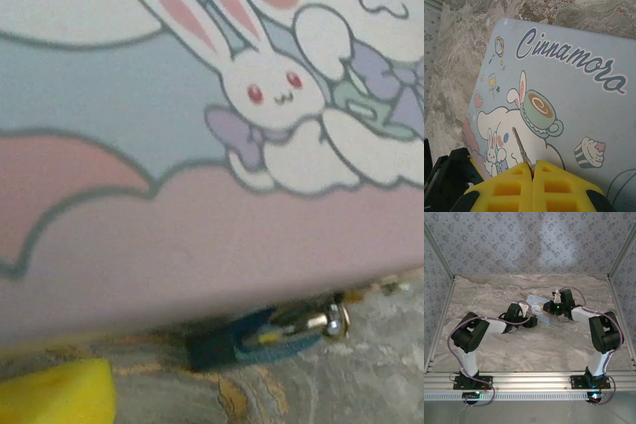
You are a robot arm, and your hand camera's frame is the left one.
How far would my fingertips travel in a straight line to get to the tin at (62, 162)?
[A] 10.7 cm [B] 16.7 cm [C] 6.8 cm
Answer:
C
